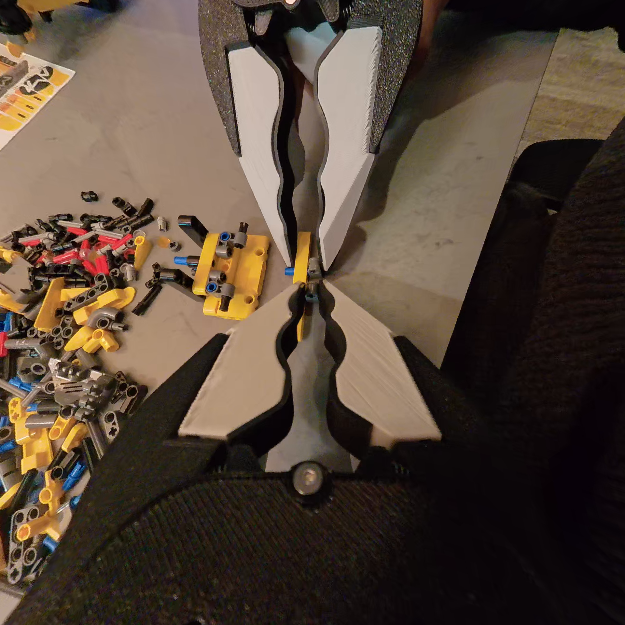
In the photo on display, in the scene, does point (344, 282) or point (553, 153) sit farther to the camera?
point (553, 153)

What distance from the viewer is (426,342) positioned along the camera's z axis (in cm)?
14.8

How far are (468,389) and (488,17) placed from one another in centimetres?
29.2

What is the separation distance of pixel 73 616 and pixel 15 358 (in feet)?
0.696

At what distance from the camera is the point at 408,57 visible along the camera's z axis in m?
0.100

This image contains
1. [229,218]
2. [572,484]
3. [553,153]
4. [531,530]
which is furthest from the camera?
[553,153]

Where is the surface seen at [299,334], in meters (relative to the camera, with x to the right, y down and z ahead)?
(-0.007, 0.013, 0.153)

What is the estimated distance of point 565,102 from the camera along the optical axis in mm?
1045

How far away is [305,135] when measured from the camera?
0.660 feet

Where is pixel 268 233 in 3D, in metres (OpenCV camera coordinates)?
(-0.030, -0.055, 0.180)

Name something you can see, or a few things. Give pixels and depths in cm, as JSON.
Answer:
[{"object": "printed yellow-and-white paper sheet", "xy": [23, 98], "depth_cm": 25.0}, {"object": "dark knitted sleeve", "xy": [558, 338], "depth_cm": 10.9}]

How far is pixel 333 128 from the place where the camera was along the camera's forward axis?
11.8 cm

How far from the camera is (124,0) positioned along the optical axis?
0.280 meters

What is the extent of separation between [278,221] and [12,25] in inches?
12.13

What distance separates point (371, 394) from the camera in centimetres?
7.4

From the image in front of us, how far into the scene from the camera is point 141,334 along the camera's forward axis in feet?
0.556

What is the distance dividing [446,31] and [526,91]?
0.285 feet

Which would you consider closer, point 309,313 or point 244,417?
point 244,417
